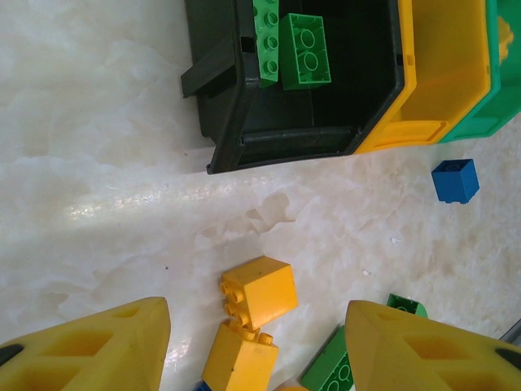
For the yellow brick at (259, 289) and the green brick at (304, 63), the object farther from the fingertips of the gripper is the green brick.
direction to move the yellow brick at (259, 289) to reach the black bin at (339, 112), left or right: right
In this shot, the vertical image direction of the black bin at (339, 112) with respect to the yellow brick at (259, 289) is up.
